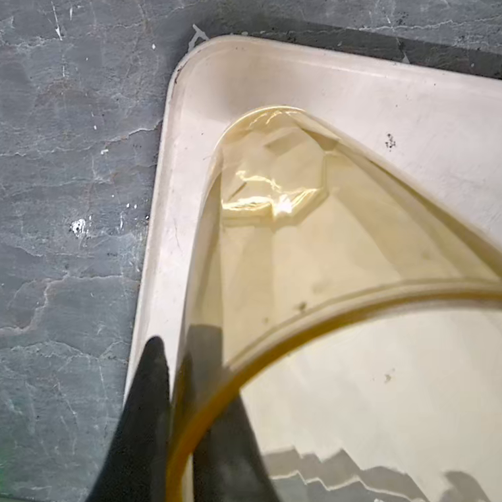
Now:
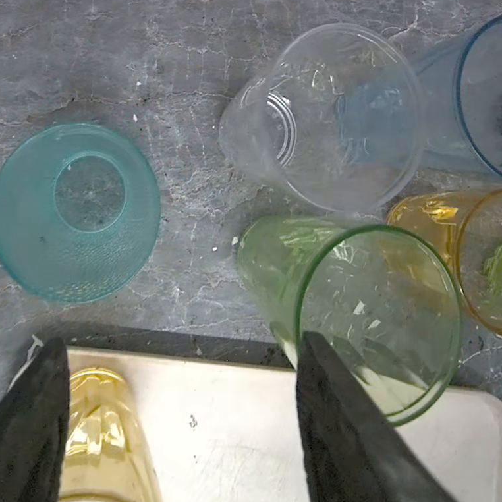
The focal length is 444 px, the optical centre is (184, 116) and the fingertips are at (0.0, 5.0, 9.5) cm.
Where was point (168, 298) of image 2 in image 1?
out of view
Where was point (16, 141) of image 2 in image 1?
out of view
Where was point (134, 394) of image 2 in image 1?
[317, 101]
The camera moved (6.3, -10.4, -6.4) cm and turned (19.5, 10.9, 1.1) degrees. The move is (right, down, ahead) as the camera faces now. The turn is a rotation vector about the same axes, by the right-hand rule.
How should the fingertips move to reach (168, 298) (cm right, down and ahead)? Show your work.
In image 1: out of view, so can't triangulate
Depth by eye ~ 32.2 cm
Right of the camera ~ -1.2 cm
Down from the camera ~ 12.4 cm
From the fingertips = (right, down, depth) - fingertips = (-1.2, 12.4, 32.2) - (0.0, 5.0, 9.5) = (-1.2, 7.4, 22.7) cm
If I closed now, would that point be between the fingertips? no
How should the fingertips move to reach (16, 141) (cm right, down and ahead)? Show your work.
In image 1: out of view, so can't triangulate
Depth by eye ~ 31.6 cm
Right of the camera = (x - centre x) * depth / focal length = (16 - 184) * 31.6 / 444 = -12.0 cm
Down from the camera = (y - centre y) * depth / focal length = (141 - 116) * 31.6 / 444 = 1.8 cm
From the fingertips = (right, down, depth) - fingertips = (-12.0, 1.8, 31.6) - (0.0, 5.0, 9.5) = (-12.0, -3.2, 22.1) cm
If I closed now, would that point be between the fingertips? no
